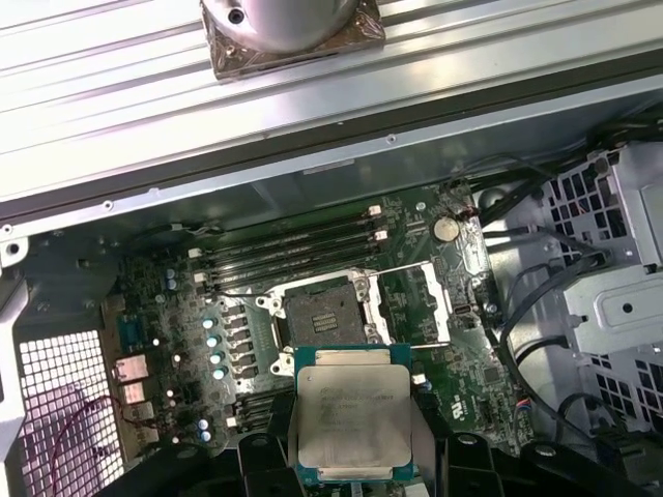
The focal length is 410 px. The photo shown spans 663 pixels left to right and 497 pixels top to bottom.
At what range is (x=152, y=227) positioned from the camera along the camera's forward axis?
0.288 m

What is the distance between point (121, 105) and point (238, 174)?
252 mm

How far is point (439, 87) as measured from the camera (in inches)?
14.42

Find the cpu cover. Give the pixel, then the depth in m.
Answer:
(414,304), 0.334 m

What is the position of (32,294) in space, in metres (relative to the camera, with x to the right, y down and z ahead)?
(-0.158, 0.022, 0.217)

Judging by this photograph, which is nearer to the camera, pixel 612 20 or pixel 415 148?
pixel 415 148

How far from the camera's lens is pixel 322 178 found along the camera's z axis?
25.7 centimetres

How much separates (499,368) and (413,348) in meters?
0.071

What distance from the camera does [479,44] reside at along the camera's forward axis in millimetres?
372

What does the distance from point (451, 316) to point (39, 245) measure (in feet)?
0.934

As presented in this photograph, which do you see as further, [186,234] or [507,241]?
[507,241]

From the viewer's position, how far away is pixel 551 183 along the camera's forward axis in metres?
0.332

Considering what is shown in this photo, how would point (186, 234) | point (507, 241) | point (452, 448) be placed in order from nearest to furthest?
point (452, 448) → point (186, 234) → point (507, 241)

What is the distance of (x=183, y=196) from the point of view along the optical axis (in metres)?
0.194

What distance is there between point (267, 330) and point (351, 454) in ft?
0.620

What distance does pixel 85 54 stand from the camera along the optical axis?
375 mm

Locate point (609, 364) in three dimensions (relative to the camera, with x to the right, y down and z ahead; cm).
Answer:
(21.5, 8.6, 31.1)

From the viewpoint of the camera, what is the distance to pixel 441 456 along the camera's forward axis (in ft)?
0.360
